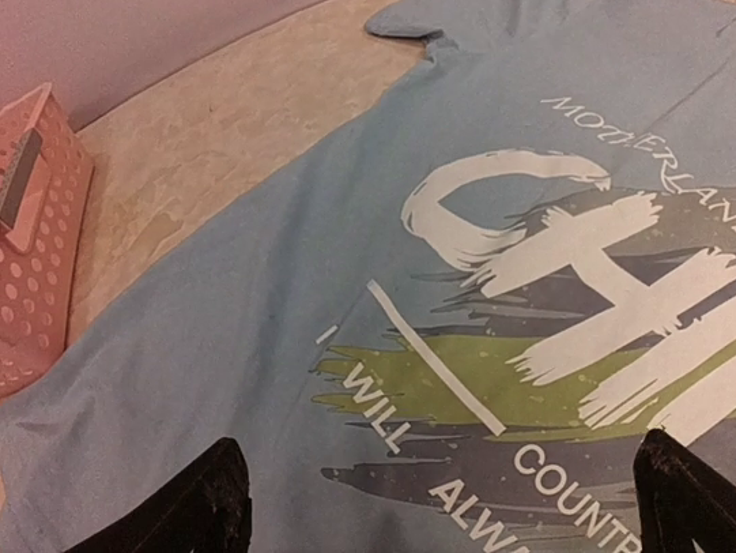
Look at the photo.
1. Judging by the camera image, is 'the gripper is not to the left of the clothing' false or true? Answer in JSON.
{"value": "false"}
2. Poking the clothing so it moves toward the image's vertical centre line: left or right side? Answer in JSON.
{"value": "right"}
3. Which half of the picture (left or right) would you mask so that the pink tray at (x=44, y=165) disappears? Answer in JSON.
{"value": "left"}
